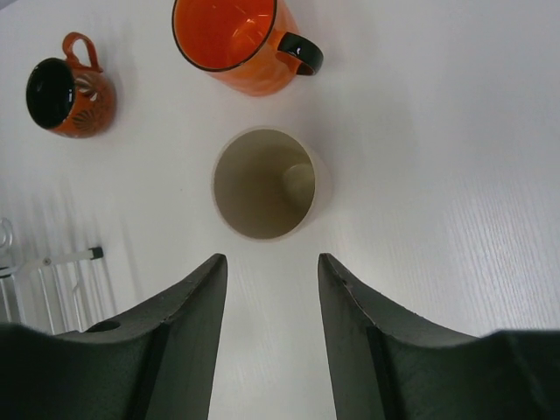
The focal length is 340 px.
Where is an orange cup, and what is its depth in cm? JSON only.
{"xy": [248, 44], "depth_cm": 33.5}
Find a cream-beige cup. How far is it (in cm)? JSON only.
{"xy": [271, 184], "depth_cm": 31.4}
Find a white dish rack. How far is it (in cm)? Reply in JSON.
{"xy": [53, 293], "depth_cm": 44.1}
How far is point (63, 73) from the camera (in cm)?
36.0
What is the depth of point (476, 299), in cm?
28.2
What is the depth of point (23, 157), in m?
0.452
